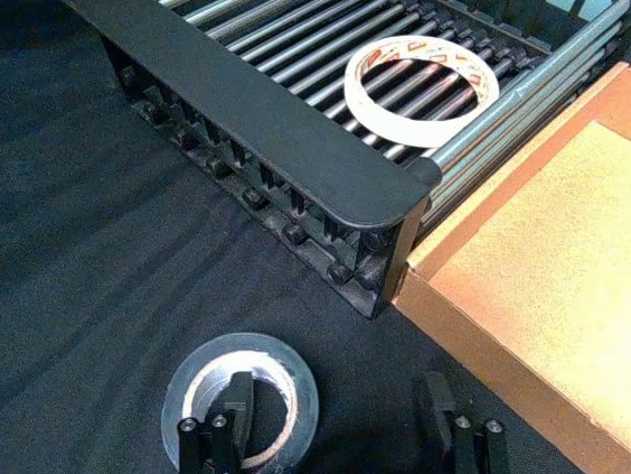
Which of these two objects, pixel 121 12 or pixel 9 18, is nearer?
pixel 121 12

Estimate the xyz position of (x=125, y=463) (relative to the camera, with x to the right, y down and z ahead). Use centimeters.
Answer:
(-7.5, 9.0, 17.2)

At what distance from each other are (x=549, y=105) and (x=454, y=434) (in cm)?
17.3

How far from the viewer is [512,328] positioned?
8.01 inches

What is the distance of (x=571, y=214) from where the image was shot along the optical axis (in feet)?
0.795

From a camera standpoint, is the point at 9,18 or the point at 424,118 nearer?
the point at 424,118

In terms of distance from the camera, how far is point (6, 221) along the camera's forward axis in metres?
0.240

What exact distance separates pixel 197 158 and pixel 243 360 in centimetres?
13.2

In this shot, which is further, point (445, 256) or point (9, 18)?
point (9, 18)

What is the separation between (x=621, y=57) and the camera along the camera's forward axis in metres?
0.262

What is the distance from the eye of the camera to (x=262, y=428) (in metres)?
0.178

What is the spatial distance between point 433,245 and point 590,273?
0.324 feet

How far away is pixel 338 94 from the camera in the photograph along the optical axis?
0.288 meters

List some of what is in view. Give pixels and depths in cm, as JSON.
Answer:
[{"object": "silver tape", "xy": [299, 374], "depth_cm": 17.1}]

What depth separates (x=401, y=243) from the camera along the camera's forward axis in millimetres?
155

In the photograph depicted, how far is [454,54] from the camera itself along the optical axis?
0.963 feet

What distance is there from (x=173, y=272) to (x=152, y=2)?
0.127 metres

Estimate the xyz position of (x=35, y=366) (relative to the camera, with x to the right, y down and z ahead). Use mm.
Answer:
(-124, 58, 194)
